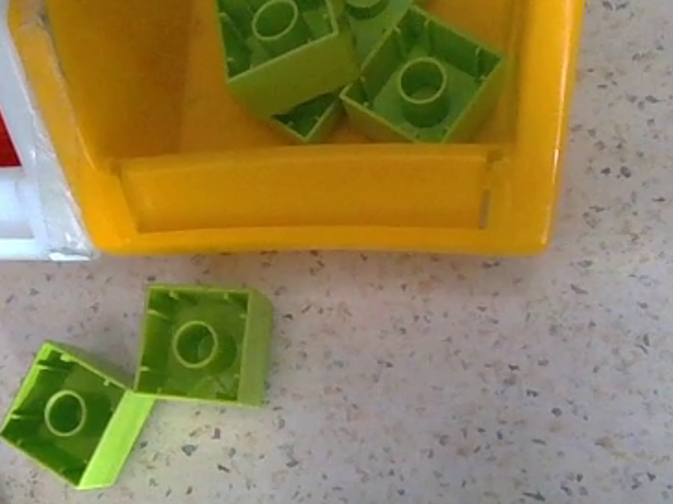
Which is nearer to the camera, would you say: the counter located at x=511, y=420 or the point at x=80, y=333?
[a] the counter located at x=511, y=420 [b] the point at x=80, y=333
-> [a]
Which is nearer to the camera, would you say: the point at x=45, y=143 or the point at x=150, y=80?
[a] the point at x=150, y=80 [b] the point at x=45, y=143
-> [b]
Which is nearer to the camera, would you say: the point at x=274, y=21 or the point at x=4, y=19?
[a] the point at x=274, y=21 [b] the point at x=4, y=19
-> [b]
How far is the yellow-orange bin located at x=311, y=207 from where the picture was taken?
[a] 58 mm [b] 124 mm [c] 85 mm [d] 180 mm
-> [d]
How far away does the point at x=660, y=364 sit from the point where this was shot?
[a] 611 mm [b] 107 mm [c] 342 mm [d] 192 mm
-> [d]
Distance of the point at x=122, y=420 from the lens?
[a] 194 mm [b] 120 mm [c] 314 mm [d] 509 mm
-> [a]
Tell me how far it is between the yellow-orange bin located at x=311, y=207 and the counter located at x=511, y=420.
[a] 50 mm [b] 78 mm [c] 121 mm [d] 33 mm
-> [b]
